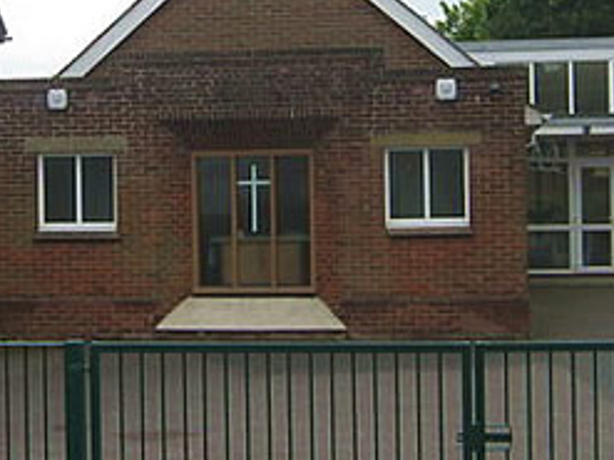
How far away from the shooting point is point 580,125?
94.6 feet

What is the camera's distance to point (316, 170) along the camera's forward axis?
68.2 ft

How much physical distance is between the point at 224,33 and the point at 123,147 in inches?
121

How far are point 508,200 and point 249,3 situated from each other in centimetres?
513

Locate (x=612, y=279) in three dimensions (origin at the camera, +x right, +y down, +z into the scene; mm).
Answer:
(5720, 915, 29782)

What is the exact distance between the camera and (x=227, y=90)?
67.0 feet

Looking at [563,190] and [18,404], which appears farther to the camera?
[563,190]

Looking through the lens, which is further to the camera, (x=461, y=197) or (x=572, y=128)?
(x=572, y=128)

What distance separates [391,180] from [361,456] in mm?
8997

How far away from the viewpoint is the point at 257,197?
69.0ft

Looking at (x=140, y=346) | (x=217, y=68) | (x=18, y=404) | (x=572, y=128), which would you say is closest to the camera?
(x=140, y=346)

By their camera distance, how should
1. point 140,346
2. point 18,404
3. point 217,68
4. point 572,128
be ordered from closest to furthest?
point 140,346, point 18,404, point 217,68, point 572,128

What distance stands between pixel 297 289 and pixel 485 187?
2880 mm

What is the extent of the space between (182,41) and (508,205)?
559cm

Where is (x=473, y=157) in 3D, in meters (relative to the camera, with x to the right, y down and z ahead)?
(2.15, -0.94, 20.28)

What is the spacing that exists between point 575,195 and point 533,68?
2717 millimetres

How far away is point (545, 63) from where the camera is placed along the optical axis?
3090 cm

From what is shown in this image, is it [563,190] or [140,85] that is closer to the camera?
[140,85]

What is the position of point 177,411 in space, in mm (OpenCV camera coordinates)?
(-1114, 1559, 13396)

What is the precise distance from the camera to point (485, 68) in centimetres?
2013

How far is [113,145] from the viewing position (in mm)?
20702

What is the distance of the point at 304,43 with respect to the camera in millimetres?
22634

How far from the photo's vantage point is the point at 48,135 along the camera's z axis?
2078cm
